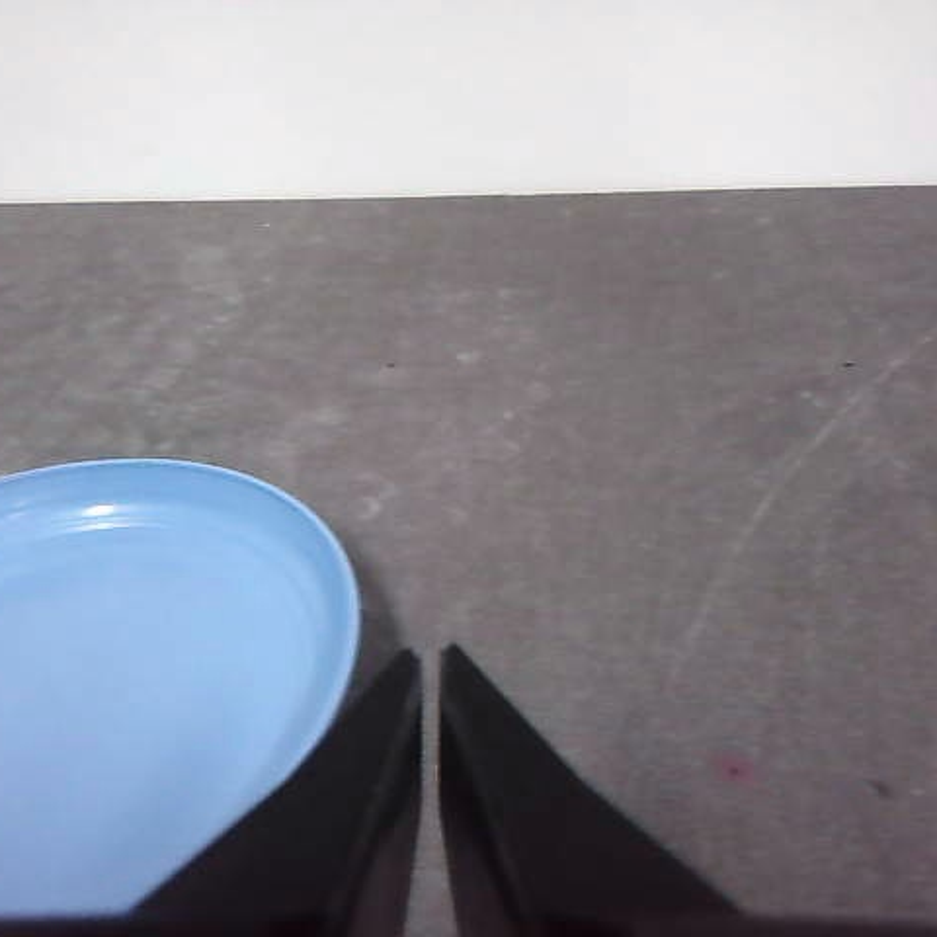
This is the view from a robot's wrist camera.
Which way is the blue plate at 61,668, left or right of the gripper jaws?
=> left
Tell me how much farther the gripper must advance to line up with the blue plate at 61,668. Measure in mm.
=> 140
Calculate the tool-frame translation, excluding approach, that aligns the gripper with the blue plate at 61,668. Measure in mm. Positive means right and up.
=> [-119, -93]
